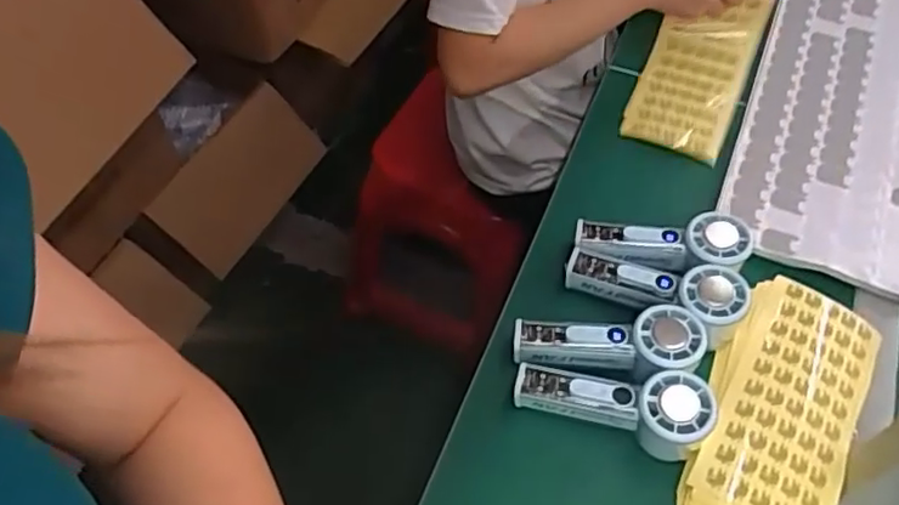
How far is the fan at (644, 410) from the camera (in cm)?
57.6
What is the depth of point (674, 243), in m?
0.63
